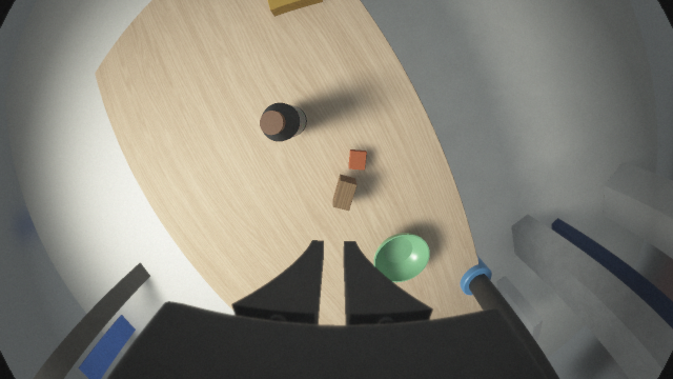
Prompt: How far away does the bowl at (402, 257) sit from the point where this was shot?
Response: I'd say 468 millimetres.

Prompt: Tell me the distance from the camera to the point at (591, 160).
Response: The depth is 1009 millimetres.

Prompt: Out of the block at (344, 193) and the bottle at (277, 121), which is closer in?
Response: The bottle, I think.

